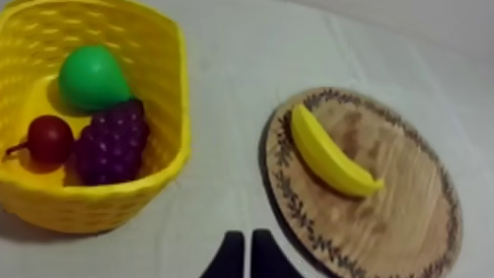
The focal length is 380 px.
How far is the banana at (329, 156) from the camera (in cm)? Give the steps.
Physical span ≈ 4.1 cm
Endpoints: (313, 173), (338, 147)
Span in pixels = √((338 − 313)² + (173 − 147)²) = 36 px
Distance = focal length × physical span / span in pixels = 380 × 4.1 / 36 = 43.3 cm
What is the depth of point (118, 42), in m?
0.389
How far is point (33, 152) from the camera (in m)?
0.320
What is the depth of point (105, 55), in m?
0.374
